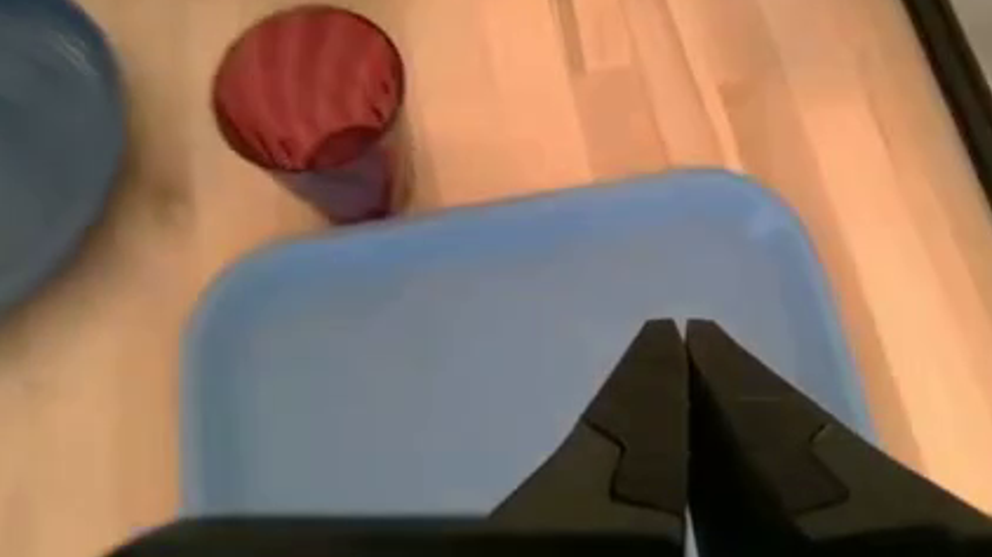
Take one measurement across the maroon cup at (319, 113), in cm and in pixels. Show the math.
Physical span ≈ 8.8 cm
Endpoints: (217, 119), (400, 110)
Span in pixels = √((400 − 217)² + (119 − 110)²) = 183 px
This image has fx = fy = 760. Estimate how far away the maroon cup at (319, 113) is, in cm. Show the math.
Distance from the camera = focal length × physical span ÷ span in pixels = 760 × 8.8 ÷ 183 = 36.5 cm
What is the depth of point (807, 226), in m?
0.47
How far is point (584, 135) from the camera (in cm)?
48.1
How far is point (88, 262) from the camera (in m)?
0.43
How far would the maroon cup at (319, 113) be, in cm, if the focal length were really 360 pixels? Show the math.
Distance from the camera = focal length × physical span ÷ span in pixels = 360 × 8.8 ÷ 183 = 17.3 cm
